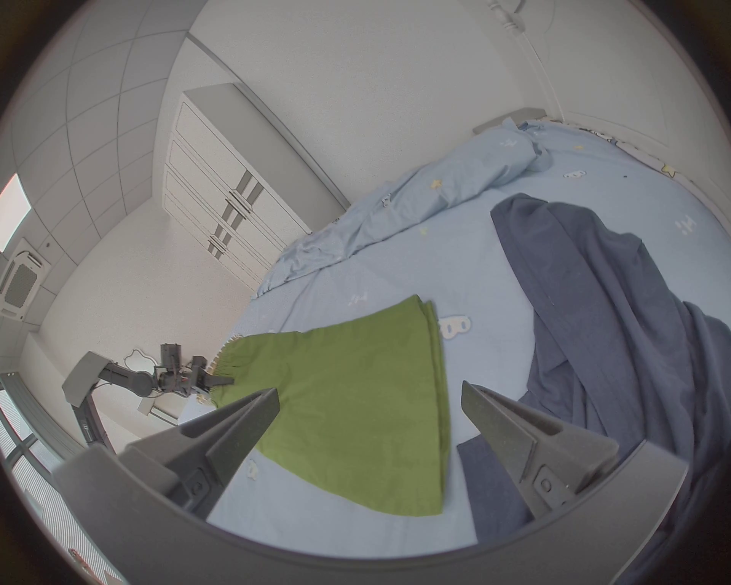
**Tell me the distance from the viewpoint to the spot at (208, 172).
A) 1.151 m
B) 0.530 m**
A

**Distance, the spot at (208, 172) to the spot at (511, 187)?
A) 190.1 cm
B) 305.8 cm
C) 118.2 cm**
A

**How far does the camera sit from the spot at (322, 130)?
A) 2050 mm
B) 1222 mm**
B

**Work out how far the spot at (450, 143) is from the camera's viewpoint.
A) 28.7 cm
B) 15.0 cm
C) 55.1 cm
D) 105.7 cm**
D

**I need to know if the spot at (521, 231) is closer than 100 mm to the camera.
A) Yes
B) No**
B

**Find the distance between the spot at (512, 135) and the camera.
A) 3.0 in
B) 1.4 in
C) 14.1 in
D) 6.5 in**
C

